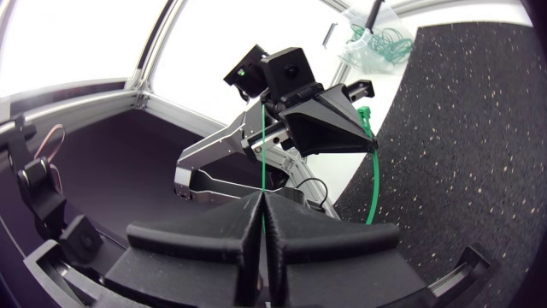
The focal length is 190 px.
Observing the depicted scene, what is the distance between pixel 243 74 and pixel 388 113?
0.394 metres

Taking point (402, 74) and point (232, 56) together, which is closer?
point (402, 74)

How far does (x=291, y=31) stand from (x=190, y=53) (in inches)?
16.70

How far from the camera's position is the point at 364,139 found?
0.118 metres

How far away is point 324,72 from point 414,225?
27.08 inches

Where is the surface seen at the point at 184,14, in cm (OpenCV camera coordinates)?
(-34.3, -54.9, 63.3)

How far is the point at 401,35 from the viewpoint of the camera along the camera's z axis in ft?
1.244

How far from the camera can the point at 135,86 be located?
65.0cm

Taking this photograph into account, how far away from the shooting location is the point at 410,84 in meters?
0.366

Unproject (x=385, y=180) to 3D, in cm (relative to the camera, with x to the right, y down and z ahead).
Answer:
(26.2, 8.0, 36.4)

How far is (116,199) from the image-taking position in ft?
3.559

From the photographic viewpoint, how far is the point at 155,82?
715mm

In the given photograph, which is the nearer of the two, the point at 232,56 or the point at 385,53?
the point at 385,53

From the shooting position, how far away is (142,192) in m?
1.297

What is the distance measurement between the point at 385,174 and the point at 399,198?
7.4cm

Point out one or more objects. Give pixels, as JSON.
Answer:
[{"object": "clear bin", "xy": [376, 43]}]

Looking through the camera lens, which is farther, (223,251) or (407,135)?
(407,135)

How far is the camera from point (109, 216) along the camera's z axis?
3.124 ft
